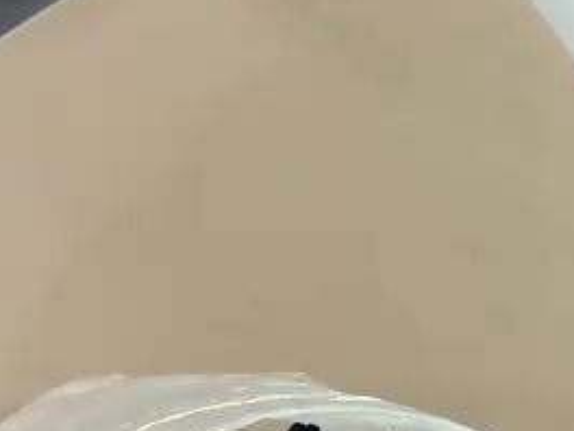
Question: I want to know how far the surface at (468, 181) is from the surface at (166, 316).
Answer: I'd say 11 in.

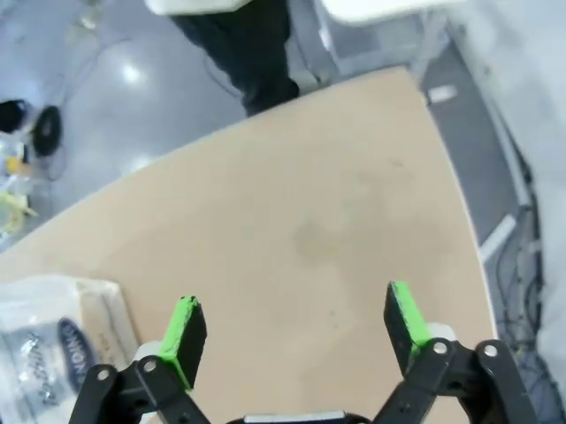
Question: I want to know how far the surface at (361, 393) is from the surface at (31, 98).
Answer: I'd say 124 in.

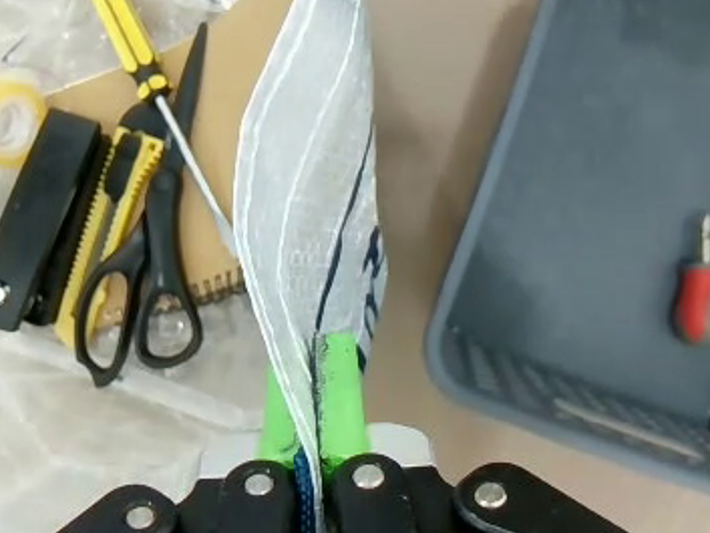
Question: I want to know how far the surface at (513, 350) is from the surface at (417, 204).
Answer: I'd say 4 in.

